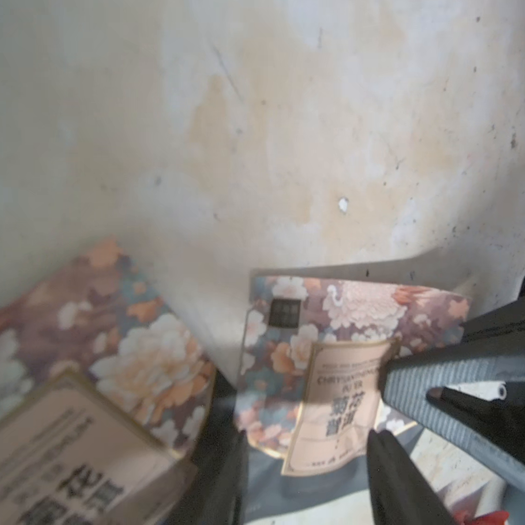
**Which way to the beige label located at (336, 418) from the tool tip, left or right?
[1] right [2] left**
[1]

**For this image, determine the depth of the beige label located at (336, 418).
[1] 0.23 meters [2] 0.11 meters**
[2]

